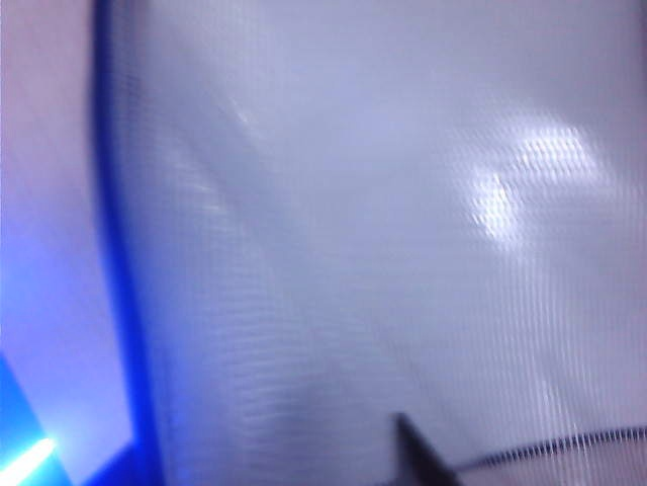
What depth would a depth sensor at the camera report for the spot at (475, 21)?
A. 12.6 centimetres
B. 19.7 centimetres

B. 19.7 centimetres

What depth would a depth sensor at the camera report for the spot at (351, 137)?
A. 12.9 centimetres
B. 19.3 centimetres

B. 19.3 centimetres

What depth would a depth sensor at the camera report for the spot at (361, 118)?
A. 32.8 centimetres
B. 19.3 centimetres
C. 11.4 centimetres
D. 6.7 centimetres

B. 19.3 centimetres

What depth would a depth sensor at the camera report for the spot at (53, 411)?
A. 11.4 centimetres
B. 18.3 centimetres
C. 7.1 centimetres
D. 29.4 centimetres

B. 18.3 centimetres

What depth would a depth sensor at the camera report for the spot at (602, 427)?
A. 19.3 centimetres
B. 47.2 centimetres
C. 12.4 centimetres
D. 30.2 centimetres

A. 19.3 centimetres

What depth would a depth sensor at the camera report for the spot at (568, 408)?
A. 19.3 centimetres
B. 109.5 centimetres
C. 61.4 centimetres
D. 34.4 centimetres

A. 19.3 centimetres

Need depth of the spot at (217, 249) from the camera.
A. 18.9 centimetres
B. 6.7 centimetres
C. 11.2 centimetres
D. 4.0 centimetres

A. 18.9 centimetres

